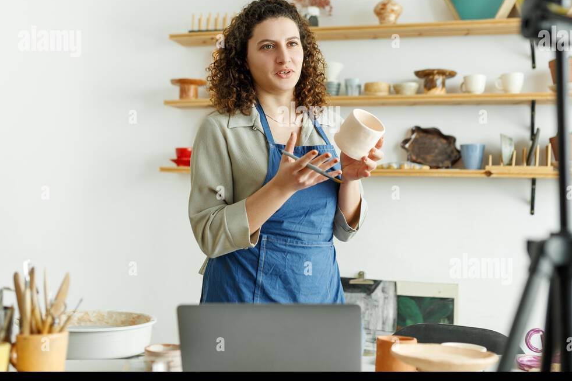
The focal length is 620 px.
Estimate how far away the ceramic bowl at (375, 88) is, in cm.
296.5
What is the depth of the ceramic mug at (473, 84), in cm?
284.4
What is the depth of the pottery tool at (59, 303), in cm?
99.8
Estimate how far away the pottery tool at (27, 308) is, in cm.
98.6
